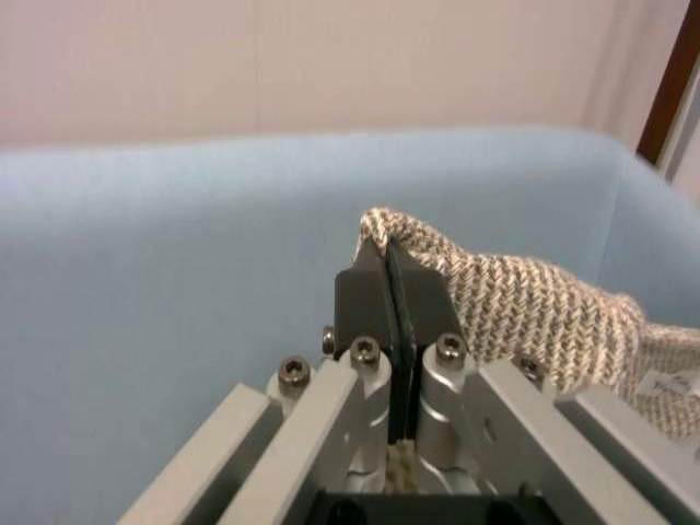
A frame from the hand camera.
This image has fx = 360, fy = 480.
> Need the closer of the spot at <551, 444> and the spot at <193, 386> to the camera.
the spot at <551, 444>
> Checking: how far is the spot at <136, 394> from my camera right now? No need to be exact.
0.37m
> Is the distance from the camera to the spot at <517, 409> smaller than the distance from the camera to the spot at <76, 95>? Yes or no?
yes
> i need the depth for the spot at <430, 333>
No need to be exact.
0.10m
